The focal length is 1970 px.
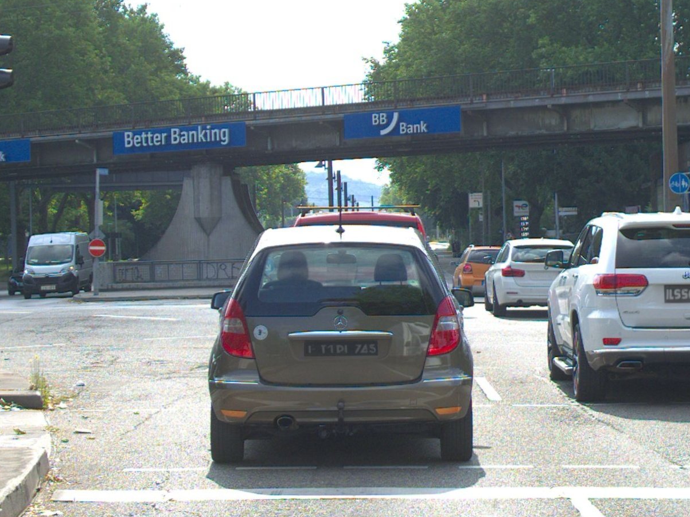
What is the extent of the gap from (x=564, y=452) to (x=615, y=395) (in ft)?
15.9

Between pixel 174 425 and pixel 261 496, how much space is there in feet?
13.5

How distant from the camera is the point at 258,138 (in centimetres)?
7624

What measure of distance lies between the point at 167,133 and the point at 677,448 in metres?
64.9

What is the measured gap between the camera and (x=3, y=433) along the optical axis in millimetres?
13004

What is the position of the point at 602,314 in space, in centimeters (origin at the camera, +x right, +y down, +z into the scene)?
(238, 51, 1813)

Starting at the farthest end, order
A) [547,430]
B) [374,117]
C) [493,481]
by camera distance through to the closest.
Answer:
[374,117]
[547,430]
[493,481]

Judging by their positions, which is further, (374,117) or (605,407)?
(374,117)

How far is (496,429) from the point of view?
1459 centimetres

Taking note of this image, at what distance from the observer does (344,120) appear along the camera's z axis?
73.6 m

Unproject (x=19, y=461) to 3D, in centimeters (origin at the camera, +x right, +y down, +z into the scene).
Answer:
(-185, 115, 1123)

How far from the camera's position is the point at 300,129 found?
74861mm

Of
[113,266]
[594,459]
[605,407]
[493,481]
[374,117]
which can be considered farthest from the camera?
[374,117]

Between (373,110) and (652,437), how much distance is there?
57663 mm

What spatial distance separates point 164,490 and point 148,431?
344 centimetres

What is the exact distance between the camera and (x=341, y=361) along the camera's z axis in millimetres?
13072

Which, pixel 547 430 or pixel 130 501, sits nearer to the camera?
pixel 130 501

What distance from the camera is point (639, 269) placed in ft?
58.1

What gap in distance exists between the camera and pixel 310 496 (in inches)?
428

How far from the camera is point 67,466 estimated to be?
39.5 ft

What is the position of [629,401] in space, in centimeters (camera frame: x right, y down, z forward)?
(248, 124, 1707)

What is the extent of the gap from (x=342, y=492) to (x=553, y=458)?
6.51ft

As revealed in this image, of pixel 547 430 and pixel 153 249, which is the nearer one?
pixel 547 430
